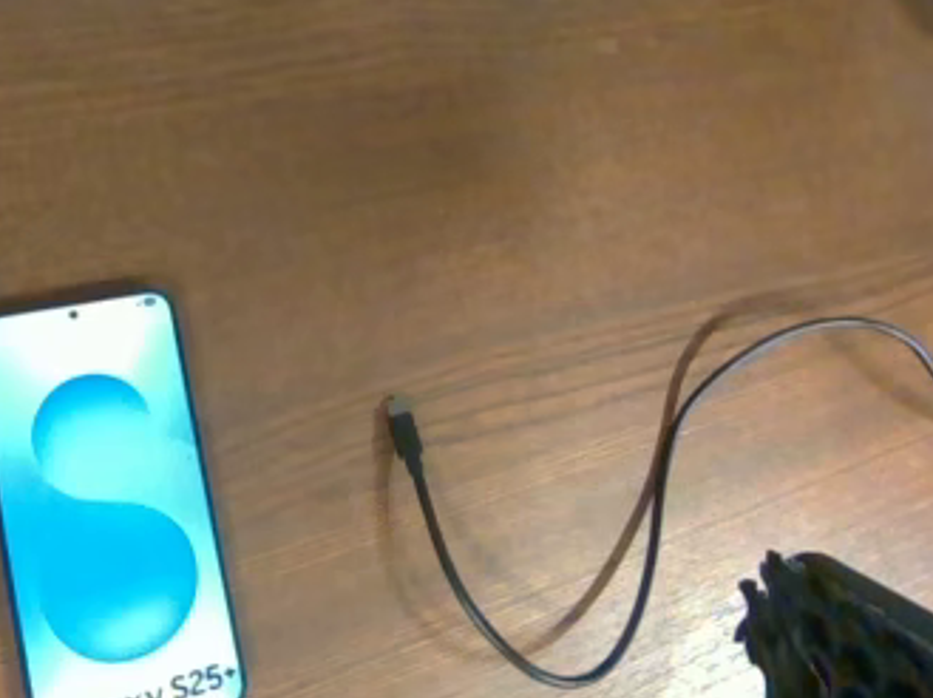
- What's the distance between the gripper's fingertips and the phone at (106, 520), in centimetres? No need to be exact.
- Approximately 26 centimetres
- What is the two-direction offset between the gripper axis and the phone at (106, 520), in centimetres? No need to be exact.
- 9 centimetres left / 16 centimetres down
